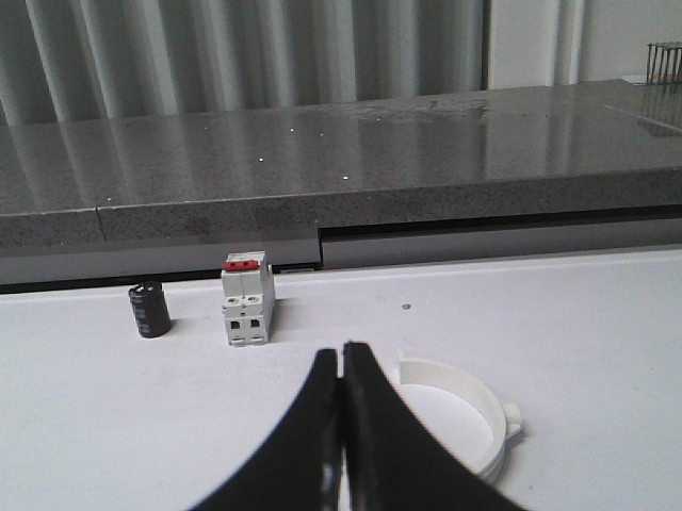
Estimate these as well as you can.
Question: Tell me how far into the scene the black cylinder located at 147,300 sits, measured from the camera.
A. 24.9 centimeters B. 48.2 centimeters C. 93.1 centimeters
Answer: B

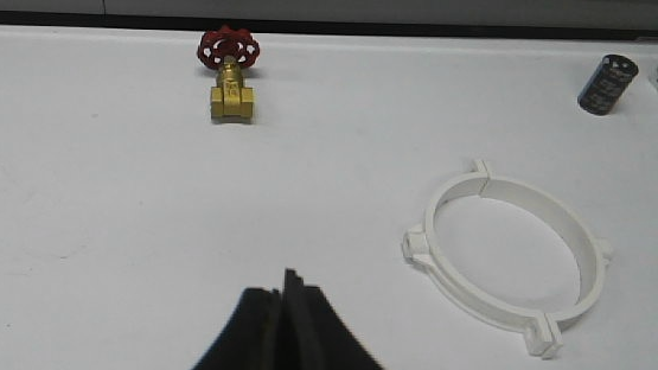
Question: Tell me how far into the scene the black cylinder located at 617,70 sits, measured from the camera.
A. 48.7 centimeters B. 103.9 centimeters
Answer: A

